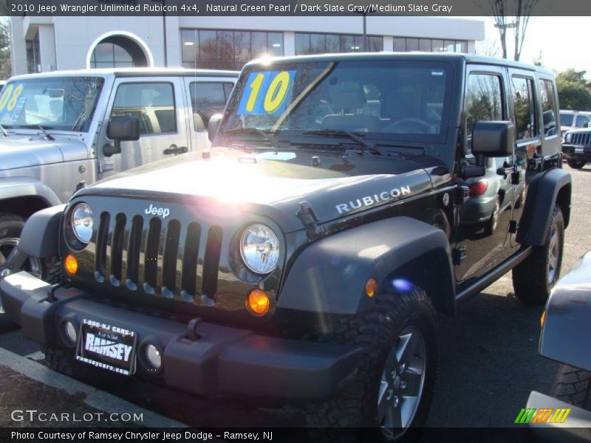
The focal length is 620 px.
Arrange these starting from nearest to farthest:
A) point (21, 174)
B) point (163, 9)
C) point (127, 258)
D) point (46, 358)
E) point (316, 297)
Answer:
point (316, 297) < point (127, 258) < point (46, 358) < point (21, 174) < point (163, 9)

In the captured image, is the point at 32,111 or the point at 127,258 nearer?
the point at 127,258

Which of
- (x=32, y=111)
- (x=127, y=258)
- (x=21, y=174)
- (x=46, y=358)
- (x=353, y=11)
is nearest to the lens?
(x=127, y=258)

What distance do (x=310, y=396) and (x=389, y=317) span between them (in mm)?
528

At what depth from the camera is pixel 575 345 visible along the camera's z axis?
2064 mm

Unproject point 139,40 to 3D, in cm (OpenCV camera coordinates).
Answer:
(-652, -757, 2591)

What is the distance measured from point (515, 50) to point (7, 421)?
2439 cm

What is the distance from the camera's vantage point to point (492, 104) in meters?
4.22

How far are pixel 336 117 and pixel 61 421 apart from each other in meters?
2.33

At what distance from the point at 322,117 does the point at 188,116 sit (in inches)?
111

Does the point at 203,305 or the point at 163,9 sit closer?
the point at 203,305

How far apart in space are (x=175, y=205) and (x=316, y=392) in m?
1.06

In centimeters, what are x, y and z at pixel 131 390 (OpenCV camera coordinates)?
(-98, 100, 368)

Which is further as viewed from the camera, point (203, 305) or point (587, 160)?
point (587, 160)

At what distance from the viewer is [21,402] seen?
3.38 metres

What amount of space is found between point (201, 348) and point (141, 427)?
0.92m

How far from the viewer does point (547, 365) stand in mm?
4137

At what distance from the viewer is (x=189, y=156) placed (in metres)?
3.94

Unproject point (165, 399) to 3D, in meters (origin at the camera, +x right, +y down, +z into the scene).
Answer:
(-0.76, 1.03, 3.60)

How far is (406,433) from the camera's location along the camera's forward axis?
9.72 feet

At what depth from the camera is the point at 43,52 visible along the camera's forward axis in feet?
103

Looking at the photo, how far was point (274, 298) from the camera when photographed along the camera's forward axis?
254 cm

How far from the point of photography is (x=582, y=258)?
9.04 ft
